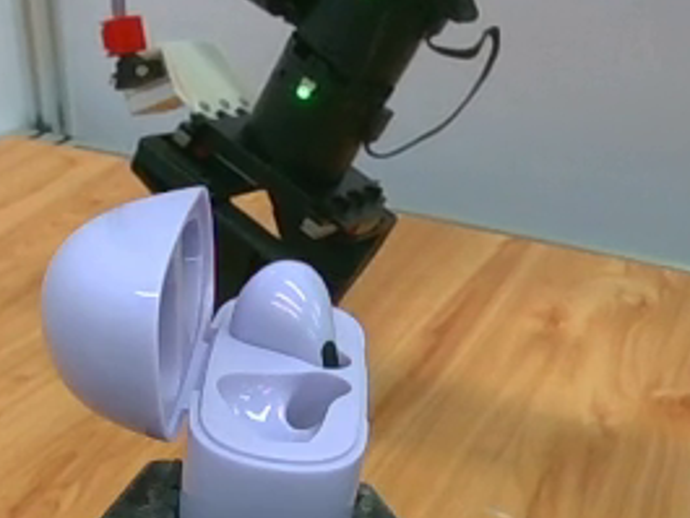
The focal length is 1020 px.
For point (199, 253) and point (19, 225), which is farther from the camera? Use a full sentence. Looking at point (199, 253) and point (19, 225), the one further back is point (19, 225).
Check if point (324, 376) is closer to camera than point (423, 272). yes
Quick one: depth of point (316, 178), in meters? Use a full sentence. Seen from the camera, point (316, 178) lies at a depth of 0.496 metres.
